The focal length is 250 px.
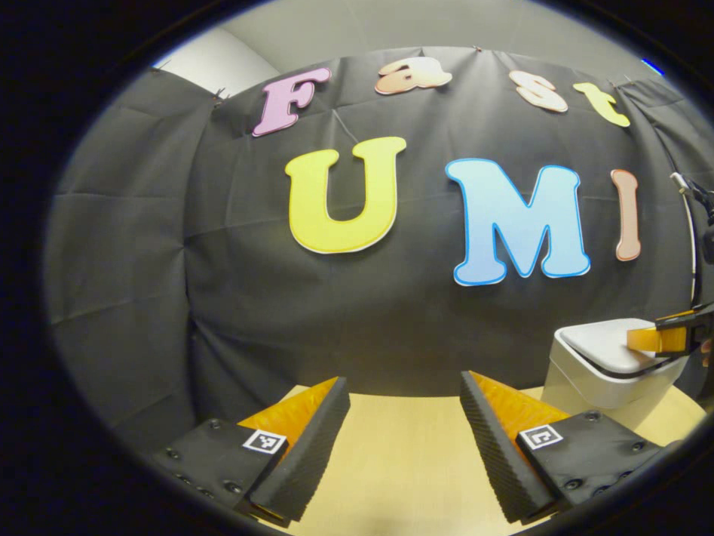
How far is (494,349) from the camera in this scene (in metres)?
0.508

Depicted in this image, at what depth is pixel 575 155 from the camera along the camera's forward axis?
1.327ft

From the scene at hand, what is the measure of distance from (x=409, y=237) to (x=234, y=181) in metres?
0.641

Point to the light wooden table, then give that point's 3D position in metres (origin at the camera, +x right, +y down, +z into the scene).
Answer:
(402, 448), at (0.076, 0.461, 0.394)

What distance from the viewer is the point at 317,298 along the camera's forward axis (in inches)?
24.82

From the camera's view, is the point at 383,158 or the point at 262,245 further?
the point at 262,245

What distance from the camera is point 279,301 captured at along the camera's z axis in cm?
66.6

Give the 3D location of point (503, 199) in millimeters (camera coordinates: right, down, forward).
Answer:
(340, -192, 477)

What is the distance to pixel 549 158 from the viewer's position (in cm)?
43.7

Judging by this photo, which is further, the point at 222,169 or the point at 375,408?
the point at 222,169

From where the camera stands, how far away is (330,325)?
627mm

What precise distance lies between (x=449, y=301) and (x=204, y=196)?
942 mm

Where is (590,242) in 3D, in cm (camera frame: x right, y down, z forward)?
(60.1, -8.5, 40.5)

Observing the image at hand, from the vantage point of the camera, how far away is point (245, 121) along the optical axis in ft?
2.419

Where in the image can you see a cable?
(693, 237)

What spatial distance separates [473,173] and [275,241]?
566mm

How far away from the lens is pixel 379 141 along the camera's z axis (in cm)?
57.5

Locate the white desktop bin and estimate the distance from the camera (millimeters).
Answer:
[583,381], 172 millimeters

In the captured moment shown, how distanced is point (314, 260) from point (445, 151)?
0.471 metres

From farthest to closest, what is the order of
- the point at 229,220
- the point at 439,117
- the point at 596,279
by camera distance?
1. the point at 229,220
2. the point at 439,117
3. the point at 596,279
